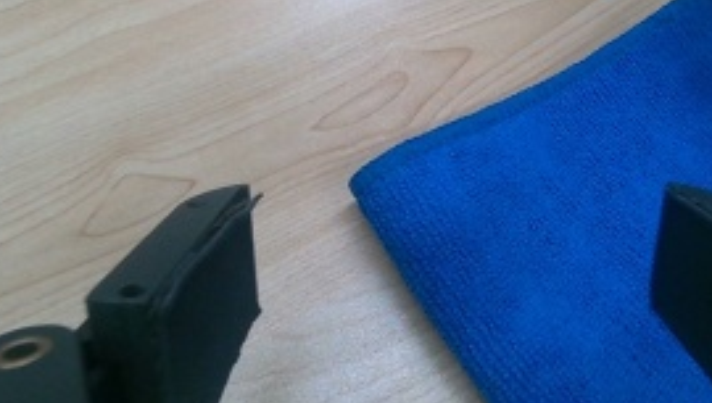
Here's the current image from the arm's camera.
Q: Report the depth value at pixel (154,251). Measure in centimeters.
A: 7.4 cm
Q: Please give distance of pixel (336,301) from the cloth seen at (586,219). Measure in centimeters.
A: 7.3 cm
Q: Please report the distance between the lens and the cloth seen at (586,219). Measure in centimeters.
A: 15.7 cm
Q: Please report the distance between the lens and pixel (220,48). Measure in centimeters.
A: 18.7 cm
